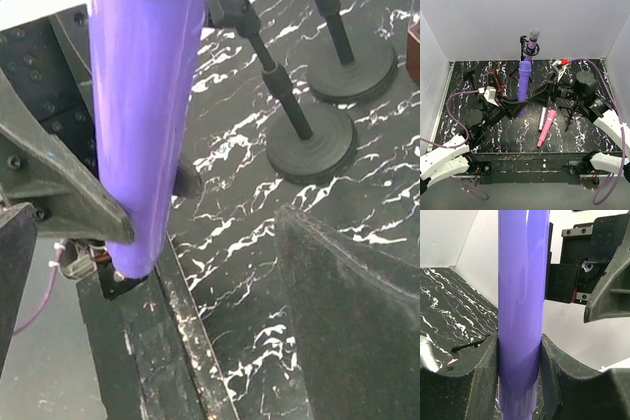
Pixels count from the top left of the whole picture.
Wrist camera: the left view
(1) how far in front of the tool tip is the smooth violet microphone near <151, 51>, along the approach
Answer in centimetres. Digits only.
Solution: 1.8
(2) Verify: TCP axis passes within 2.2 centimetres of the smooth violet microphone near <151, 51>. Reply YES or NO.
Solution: NO
